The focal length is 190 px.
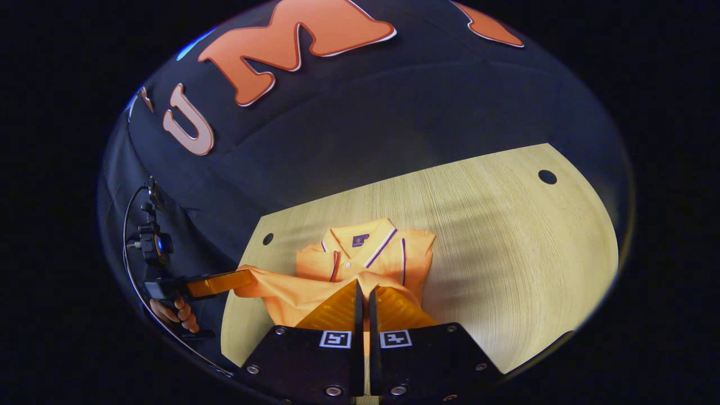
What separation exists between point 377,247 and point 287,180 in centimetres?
35.0

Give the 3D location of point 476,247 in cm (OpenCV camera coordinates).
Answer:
(20.0, 7.9, 25.9)

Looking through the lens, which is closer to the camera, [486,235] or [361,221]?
[486,235]

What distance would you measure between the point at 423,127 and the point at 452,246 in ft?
0.91

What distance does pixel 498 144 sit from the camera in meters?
0.34

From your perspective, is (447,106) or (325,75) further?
(447,106)

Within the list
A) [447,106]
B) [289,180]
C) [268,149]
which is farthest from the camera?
[289,180]

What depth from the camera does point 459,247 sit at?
0.28 meters

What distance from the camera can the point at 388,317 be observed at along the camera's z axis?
8.8 cm

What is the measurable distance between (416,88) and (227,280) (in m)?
0.47

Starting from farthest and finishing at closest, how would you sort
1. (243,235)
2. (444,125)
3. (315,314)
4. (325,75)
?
(243,235) > (444,125) > (325,75) > (315,314)

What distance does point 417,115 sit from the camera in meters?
0.31

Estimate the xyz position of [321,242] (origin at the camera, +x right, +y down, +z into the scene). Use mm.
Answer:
(-95, 97, 418)

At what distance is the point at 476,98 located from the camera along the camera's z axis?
24.5 cm

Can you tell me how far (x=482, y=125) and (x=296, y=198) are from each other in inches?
23.51

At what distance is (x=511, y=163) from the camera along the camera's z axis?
33.0 cm

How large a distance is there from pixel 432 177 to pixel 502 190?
0.594 ft

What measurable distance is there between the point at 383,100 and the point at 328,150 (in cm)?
18.6

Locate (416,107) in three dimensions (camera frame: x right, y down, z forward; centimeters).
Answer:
(10.9, -22.1, 29.3)

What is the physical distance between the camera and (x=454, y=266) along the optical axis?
0.838 feet

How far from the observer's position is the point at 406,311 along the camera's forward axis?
93 millimetres

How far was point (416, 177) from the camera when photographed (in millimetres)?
452
